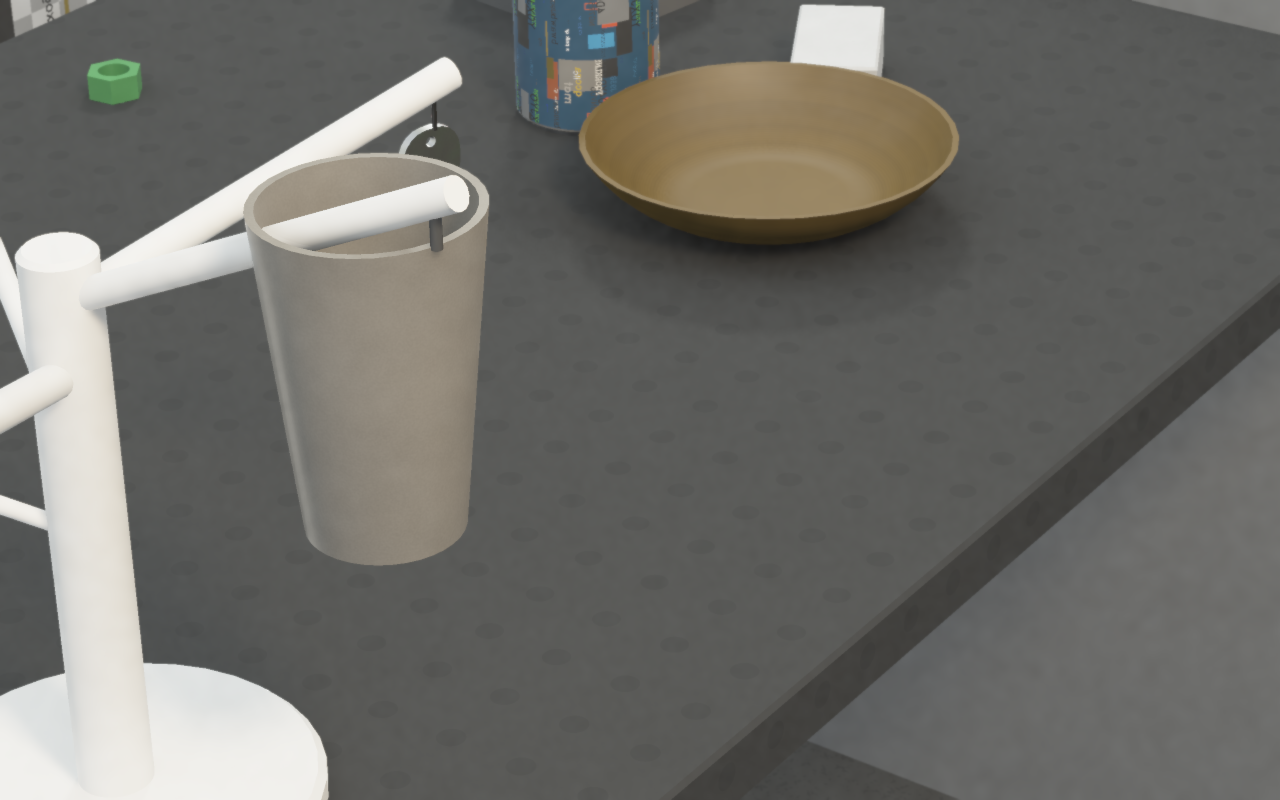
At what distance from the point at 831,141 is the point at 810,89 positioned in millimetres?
33

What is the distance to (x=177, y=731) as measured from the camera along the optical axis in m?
1.18

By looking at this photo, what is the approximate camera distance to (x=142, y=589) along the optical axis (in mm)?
1286

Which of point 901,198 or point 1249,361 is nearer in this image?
point 901,198

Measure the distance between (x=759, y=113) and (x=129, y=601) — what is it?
0.61 meters

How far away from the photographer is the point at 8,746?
1.17 meters

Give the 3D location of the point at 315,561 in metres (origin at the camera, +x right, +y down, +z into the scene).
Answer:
(-0.129, 0.064, 1.303)

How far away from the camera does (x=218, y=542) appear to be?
1317 millimetres

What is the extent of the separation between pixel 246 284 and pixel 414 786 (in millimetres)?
412

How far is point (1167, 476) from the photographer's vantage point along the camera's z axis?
2185 millimetres

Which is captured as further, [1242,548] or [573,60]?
[1242,548]

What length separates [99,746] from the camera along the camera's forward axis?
3.709 feet

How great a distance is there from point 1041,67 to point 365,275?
0.83 m

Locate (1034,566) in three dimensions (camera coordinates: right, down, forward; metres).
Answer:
(0.276, 0.116, 2.285)

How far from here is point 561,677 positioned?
4.027 ft

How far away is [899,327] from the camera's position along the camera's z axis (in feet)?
4.82
